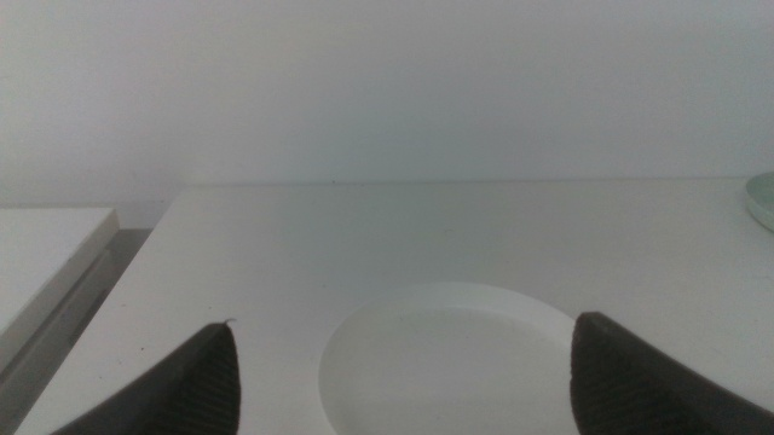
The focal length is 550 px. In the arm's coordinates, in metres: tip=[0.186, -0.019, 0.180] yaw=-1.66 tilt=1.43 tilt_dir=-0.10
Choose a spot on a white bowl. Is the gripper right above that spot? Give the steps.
White bowl: pixel (448, 355)
Going straight down, the gripper lands: below the picture
Error right in the picture ≈ 0.046 m
Error up in the picture ≈ 0.199 m
Picture right, in the arm's axes = (cos(yaw), sin(yaw)) = (cos(-1.66), sin(-1.66)) = (-0.089, -0.996)
Picture up, in the arm's axes = (-sin(yaw), cos(yaw)) = (0.996, -0.089)
Move = error right · picture right + error up · picture up = 0.046 · (-0.089, -0.996) + 0.199 · (0.996, -0.089) = (0.194, -0.064) m
Goal = tip + move = (0.186, -0.019) + (0.194, -0.064) = (0.380, -0.083) m
Distance to move = √(0.194² + (-0.064)²) = 0.204 m
Lined up (within 0.02 m)? 0.204 ≥ 0.02, so no
